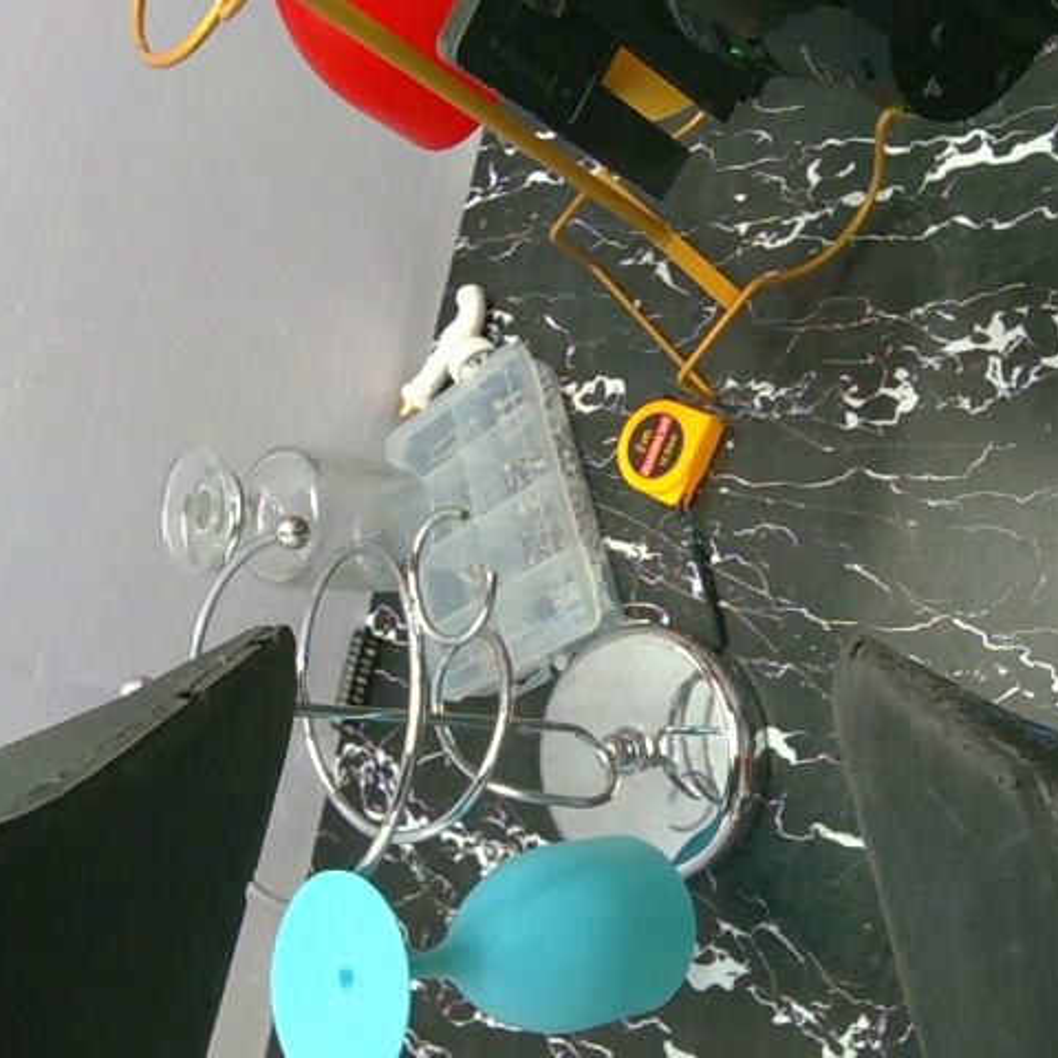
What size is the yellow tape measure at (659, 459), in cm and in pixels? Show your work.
Real size: about 5.6 cm
Edge pixels: (643, 493), (686, 406)
Apparent size = sqrt((686 - 643)^2 + (493 - 406)^2) = 97 px
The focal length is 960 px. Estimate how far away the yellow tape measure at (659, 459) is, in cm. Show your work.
Depth = focal length * real size / apparent size = 960 * 5.6 / 97 = 55.4 cm
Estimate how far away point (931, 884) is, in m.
0.109
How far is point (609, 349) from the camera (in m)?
0.625
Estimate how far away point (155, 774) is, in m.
0.100
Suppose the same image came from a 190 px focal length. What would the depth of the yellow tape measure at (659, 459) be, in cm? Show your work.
Depth = focal length * real size / apparent size = 190 * 5.6 / 97 = 11.0 cm
